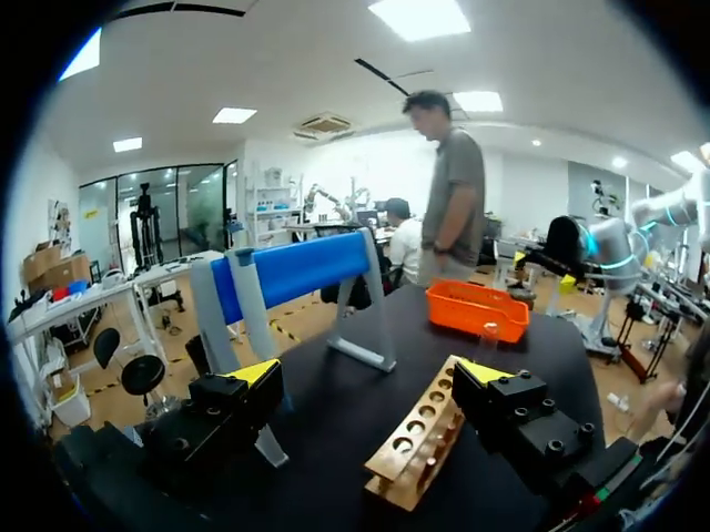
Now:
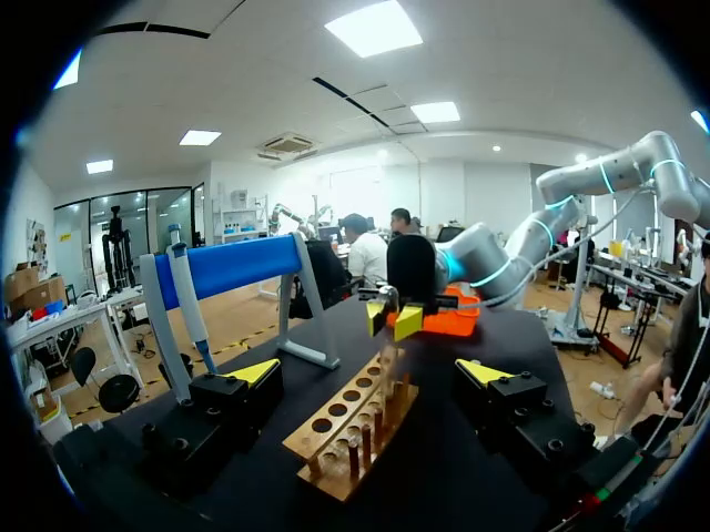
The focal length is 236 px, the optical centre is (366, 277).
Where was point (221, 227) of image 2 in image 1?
[254, 205]
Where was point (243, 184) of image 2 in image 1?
[278, 162]
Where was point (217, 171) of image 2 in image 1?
[252, 149]
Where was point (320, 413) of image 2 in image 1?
[398, 432]
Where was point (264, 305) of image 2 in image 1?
hidden
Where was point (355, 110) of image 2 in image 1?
[397, 93]
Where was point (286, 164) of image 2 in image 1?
[323, 144]
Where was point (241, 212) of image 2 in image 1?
[275, 190]
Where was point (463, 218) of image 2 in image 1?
[499, 210]
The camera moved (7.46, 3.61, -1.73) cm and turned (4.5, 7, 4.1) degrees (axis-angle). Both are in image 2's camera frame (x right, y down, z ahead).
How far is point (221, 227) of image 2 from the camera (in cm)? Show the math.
Same point in image 1: (254, 205)
Lens distortion: too large to triangulate
Depth ≈ 391.4 cm
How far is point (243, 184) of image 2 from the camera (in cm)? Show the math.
Same point in image 1: (278, 162)
Lens distortion: too large to triangulate
Depth ≈ 430.3 cm
